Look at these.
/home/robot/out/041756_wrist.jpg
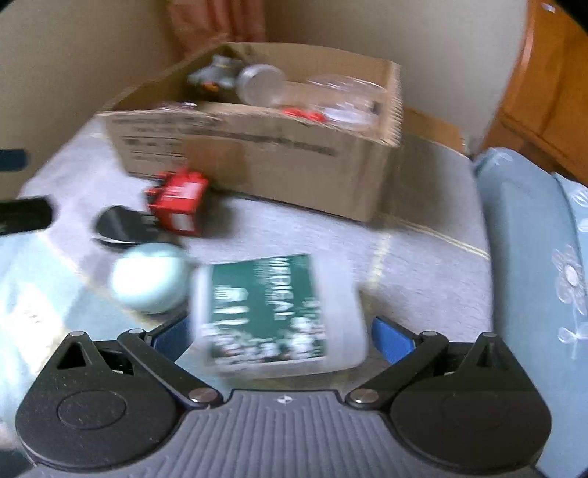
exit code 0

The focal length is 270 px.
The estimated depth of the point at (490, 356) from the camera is 6.7cm.
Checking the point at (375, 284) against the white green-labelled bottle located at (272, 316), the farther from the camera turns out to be the point at (375, 284).
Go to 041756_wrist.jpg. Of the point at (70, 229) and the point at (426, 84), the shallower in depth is the point at (70, 229).
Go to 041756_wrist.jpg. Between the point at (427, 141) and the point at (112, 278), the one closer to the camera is the point at (112, 278).
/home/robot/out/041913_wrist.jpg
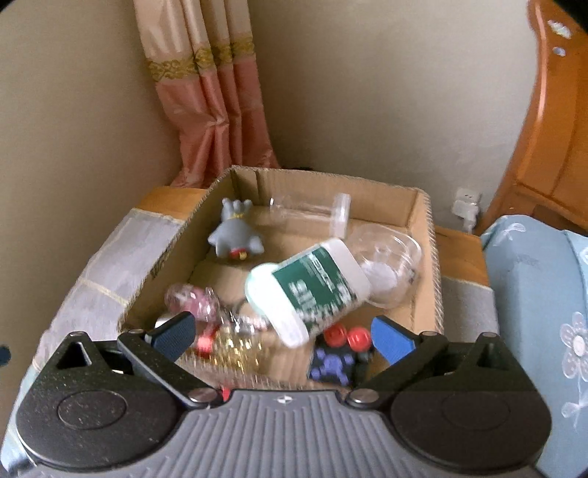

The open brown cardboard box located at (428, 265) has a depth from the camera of 23.2cm.
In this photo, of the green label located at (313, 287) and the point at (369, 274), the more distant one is the point at (369, 274).
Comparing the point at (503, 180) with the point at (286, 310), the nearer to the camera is the point at (286, 310).
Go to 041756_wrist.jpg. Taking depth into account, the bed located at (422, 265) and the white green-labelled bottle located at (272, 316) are 13.8cm apart.
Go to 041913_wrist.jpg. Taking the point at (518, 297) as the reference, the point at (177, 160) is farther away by 34.3cm.
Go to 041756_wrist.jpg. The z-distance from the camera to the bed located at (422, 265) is 19.2cm.
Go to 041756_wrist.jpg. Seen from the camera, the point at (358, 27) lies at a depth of 59.5cm.
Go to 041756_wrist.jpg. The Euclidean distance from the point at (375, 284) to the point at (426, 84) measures 79.8cm.
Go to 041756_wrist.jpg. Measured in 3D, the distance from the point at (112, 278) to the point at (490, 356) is 23.5cm.
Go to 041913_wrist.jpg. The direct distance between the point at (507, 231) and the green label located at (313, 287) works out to 58.4cm.
